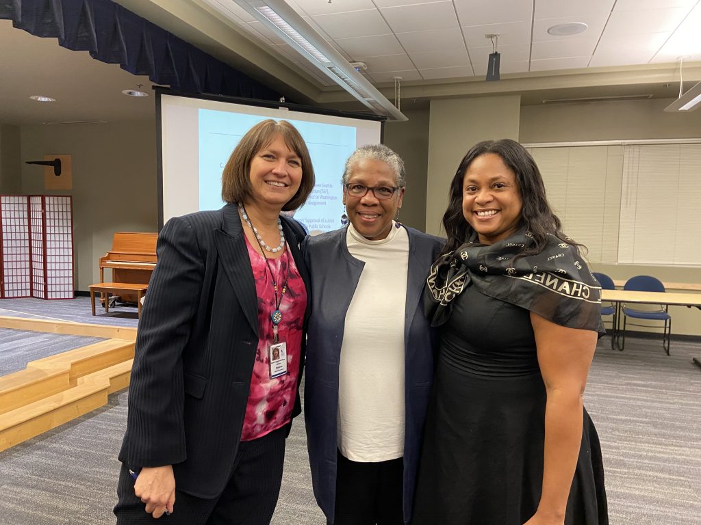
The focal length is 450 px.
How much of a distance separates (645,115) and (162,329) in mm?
6774

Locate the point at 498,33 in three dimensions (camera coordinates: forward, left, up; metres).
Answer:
(4.18, -1.38, 2.13)

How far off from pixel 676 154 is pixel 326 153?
4649 mm

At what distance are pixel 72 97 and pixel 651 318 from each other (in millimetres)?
8130

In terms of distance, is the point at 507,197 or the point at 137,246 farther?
the point at 137,246

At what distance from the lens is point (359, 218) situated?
142 cm

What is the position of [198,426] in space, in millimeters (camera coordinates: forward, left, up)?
(1108, 373, -404)

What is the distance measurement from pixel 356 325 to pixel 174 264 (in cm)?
54

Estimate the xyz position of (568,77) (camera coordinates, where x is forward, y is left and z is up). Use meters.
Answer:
(5.33, -2.58, 2.19)

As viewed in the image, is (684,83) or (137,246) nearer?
(684,83)

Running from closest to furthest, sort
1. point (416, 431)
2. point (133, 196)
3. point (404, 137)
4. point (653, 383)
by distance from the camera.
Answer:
point (416, 431), point (653, 383), point (404, 137), point (133, 196)

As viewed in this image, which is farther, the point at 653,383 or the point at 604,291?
the point at 604,291

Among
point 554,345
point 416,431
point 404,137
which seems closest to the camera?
point 554,345

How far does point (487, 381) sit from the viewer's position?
1146 millimetres

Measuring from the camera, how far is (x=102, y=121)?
799 cm

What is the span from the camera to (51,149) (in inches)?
333

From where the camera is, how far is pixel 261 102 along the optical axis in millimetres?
4062

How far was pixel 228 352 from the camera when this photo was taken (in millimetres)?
1110

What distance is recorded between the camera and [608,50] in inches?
179

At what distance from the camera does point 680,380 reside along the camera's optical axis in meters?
4.28

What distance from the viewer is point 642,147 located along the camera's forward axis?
5.88m

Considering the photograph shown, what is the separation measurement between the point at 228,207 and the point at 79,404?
2810 mm

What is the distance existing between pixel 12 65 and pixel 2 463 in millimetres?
4550
